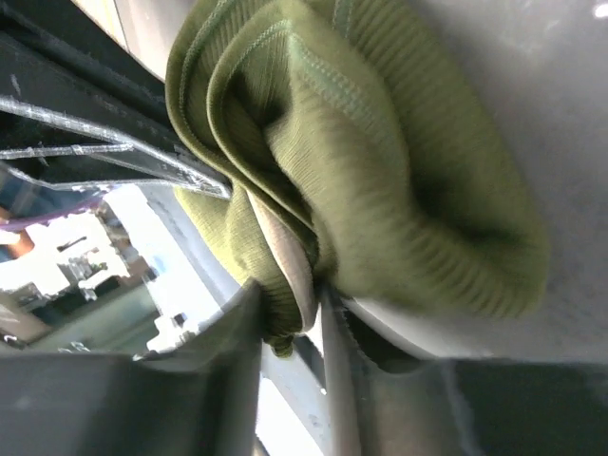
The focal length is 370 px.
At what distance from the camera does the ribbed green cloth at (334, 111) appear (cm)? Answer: 7.5
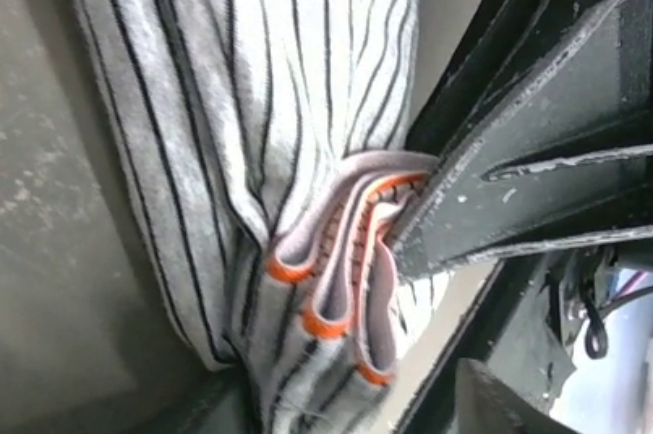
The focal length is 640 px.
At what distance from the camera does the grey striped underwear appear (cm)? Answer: 10.3
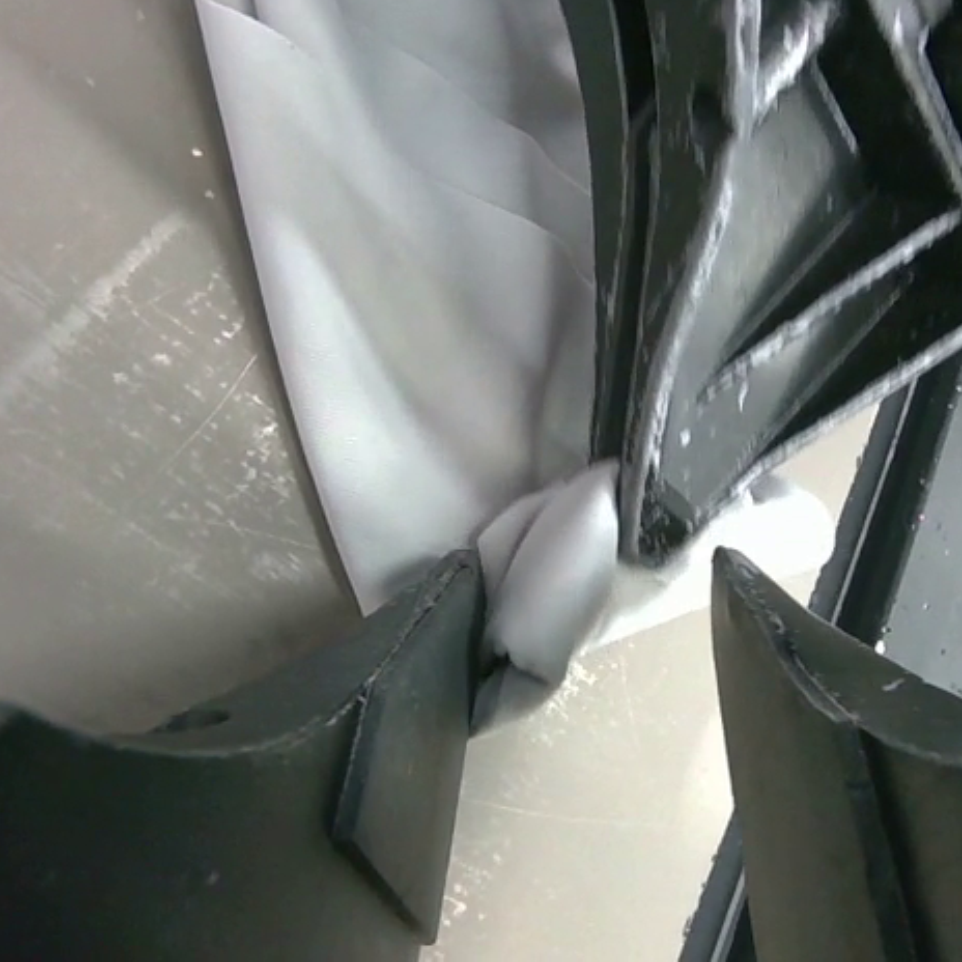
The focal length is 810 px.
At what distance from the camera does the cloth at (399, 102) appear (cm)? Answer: 15.0
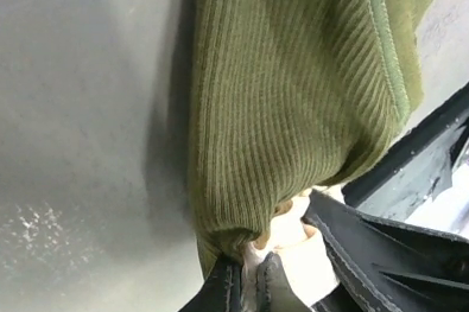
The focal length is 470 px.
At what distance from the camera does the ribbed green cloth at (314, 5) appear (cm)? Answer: 10.6
